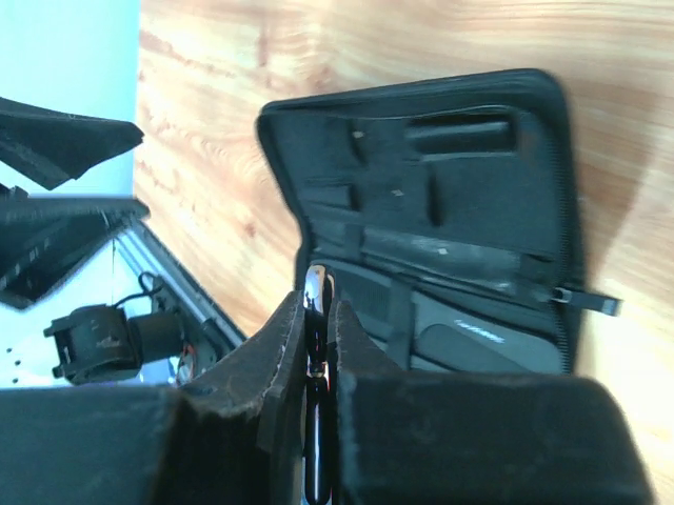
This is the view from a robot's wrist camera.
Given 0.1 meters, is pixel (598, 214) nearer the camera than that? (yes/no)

No

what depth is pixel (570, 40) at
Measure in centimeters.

Close to 21.3 centimeters.

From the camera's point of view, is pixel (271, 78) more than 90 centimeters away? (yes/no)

No

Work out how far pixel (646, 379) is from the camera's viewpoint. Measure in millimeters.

Depth: 206 millimeters.

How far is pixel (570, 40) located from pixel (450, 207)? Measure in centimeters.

That's roughly 9.8 centimeters.

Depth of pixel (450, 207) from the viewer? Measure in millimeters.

Looks like 249 millimeters.

